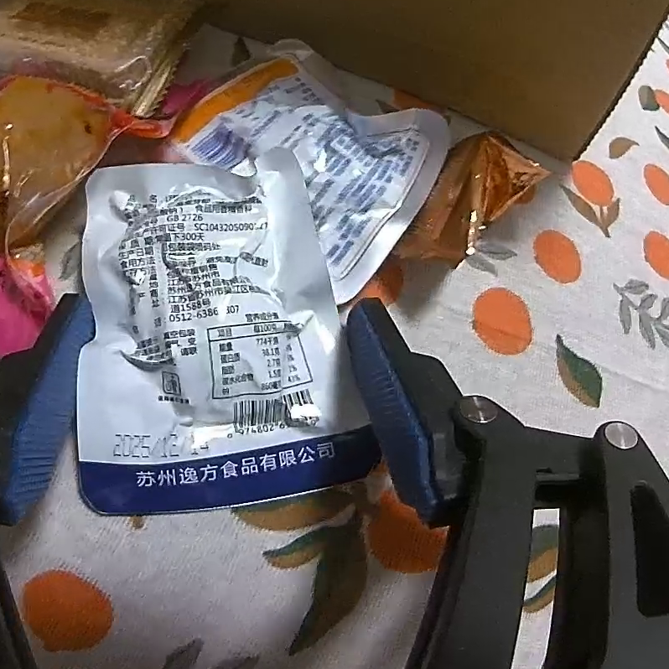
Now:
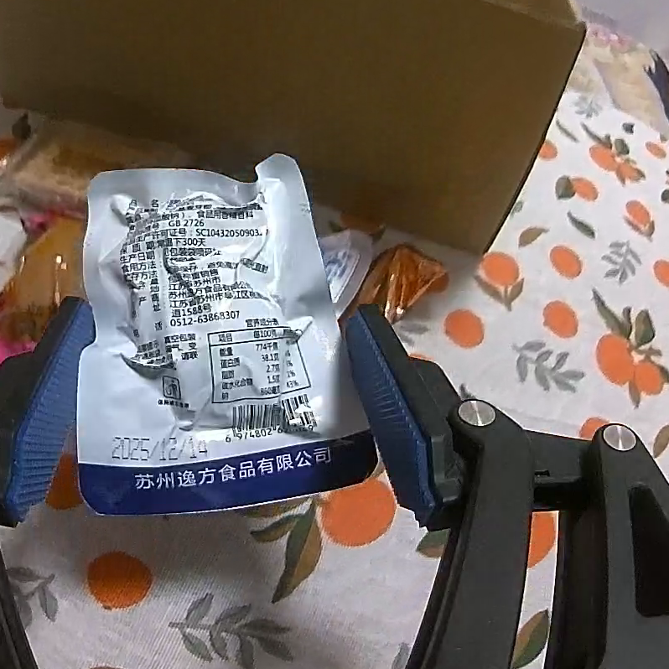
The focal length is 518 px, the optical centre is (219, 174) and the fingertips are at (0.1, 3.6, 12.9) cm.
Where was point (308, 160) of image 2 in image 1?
[353, 21]
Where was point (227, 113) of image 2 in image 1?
out of view
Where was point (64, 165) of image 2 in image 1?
[32, 20]
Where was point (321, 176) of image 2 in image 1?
[370, 41]
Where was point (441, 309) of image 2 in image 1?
[528, 228]
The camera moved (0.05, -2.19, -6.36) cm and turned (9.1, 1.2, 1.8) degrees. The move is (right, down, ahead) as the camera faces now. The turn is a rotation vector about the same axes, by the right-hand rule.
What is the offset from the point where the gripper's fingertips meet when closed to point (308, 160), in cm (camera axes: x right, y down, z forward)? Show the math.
In image 1: (353, 21)
Lens distortion: too large to triangulate
Estimated depth ≈ 23.8 cm
Right of the camera = (x - centre x) · depth / focal length = (308 - 219) · 23.8 / 518 = 4.1 cm
Down from the camera = (y - centre y) · depth / focal length = (160 - 174) · 23.8 / 518 = -0.6 cm
From the fingertips = (right, down, depth) - fingertips = (4.1, -0.6, 23.8) - (0.1, 3.6, 12.9) = (4.0, -4.2, 10.9) cm
Would closing now pinch that exact spot? no
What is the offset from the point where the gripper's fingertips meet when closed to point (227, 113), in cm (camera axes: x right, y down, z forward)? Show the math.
In image 1: out of view, so can't triangulate
Estimated depth ≈ 24.2 cm
Right of the camera = (x - centre x) · depth / focal length = (227 - 219) · 24.2 / 518 = 0.4 cm
Down from the camera = (y - centre y) · depth / focal length = (113 - 174) · 24.2 / 518 = -2.8 cm
From the fingertips = (right, down, depth) - fingertips = (0.4, -2.8, 24.2) - (0.1, 3.6, 12.9) = (0.3, -6.4, 11.3) cm
Would closing now pinch that exact spot? no
